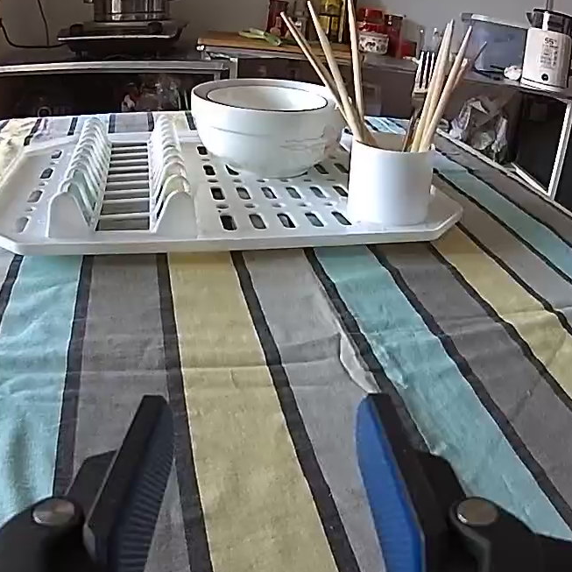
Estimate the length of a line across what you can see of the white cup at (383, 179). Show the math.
Actual size ≈ 6.4 cm
Edge pixels: (349, 177), (430, 182)
Size in the image = √((430 − 349)² + (182 − 177)²) = 81 px
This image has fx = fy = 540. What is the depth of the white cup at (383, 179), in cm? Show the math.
Distance from the camera = focal length × actual size ÷ size in the image = 540 × 6.4 ÷ 81 = 42.7 cm
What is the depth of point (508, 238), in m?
0.439
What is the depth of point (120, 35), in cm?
130.1
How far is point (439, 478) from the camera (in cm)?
8.4
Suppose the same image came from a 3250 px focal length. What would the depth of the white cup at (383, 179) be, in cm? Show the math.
Distance from the camera = focal length × actual size ÷ size in the image = 3250 × 6.4 ÷ 81 = 256.8 cm
